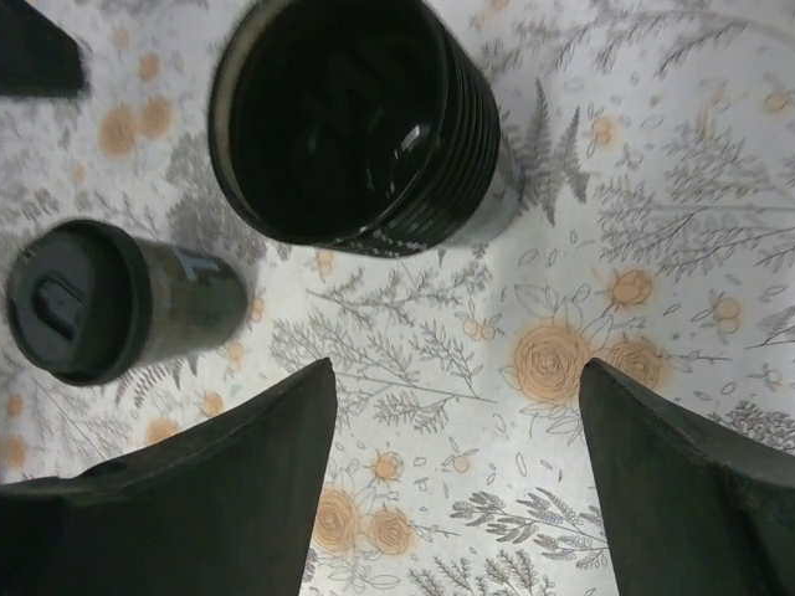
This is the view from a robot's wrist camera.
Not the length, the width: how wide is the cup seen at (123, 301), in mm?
It's about 77 millimetres across.
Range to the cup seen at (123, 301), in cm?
Roughly 26.5 centimetres from the viewpoint.
